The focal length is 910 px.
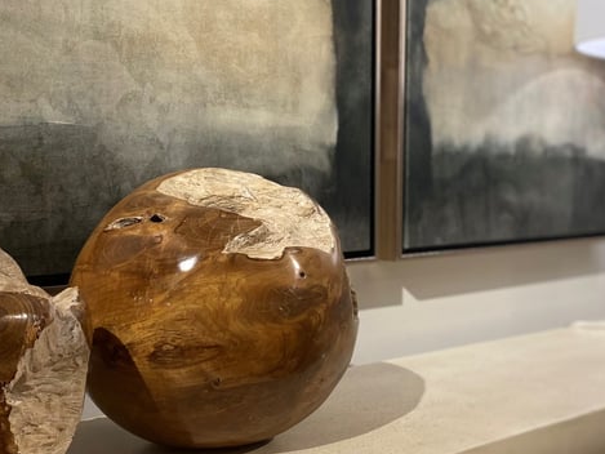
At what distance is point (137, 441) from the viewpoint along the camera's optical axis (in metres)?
0.85

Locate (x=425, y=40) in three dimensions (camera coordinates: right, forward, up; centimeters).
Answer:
(17, 125, 26)

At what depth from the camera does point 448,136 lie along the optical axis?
4.27ft

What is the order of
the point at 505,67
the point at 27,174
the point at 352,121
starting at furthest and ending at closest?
the point at 505,67
the point at 352,121
the point at 27,174

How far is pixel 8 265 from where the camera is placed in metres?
0.66

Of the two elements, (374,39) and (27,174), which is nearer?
(27,174)

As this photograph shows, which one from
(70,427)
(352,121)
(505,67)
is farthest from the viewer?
(505,67)

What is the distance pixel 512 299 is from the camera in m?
1.46

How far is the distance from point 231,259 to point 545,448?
1.33 ft

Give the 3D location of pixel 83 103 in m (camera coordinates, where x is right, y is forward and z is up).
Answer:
(-0.22, 0.92, 0.12)

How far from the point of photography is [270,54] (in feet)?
3.52

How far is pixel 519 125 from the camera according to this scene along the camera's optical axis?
1.43 metres

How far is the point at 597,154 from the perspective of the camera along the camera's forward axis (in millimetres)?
1596

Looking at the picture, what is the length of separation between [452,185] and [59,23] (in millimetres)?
623

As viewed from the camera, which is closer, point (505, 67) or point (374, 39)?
point (374, 39)

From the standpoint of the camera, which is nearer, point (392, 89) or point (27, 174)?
point (27, 174)

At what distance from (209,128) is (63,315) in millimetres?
423

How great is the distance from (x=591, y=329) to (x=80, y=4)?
1.00m

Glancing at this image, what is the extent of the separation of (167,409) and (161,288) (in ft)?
0.33

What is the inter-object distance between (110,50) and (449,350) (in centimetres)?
67

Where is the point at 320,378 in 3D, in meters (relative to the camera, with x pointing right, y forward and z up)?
(0.02, 0.77, -0.13)

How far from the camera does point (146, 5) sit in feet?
3.14

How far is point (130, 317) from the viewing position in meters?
0.72
